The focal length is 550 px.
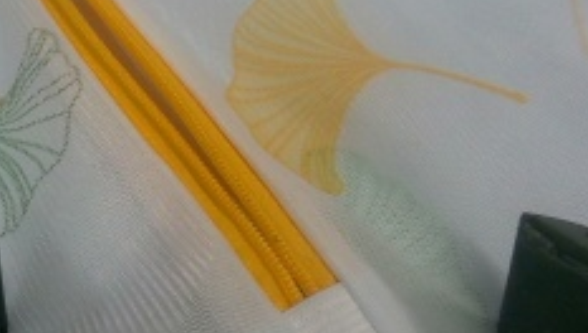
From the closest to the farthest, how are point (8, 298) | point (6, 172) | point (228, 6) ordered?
point (8, 298)
point (6, 172)
point (228, 6)

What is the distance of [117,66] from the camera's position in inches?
4.59

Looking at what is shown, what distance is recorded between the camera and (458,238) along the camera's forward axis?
9.8 centimetres

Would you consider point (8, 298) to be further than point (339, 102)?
No

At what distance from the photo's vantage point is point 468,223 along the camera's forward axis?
0.10m

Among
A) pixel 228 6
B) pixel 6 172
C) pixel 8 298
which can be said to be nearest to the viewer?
pixel 8 298

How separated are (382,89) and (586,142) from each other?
0.04 m

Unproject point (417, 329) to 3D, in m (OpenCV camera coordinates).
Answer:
(0.019, 0.025, 0.087)

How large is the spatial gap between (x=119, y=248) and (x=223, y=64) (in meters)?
0.05

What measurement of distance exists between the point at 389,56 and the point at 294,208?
5.1cm

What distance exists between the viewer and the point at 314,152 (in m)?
0.12

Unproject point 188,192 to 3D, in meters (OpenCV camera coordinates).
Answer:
(-0.018, 0.005, 0.093)

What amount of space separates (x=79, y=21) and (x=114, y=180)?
0.05 metres

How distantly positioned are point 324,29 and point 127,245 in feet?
0.23

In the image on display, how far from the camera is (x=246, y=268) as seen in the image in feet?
0.28

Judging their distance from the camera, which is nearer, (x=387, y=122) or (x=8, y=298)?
(x=8, y=298)

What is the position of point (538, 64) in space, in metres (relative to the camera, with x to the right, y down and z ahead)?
(0.053, -0.022, 0.133)

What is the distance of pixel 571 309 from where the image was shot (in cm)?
7.7

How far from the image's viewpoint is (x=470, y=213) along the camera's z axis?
0.10 metres

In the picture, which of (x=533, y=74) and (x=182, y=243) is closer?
(x=182, y=243)

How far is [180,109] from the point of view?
4.48 inches

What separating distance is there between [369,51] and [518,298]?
0.07 metres

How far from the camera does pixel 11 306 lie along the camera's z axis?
0.08 meters
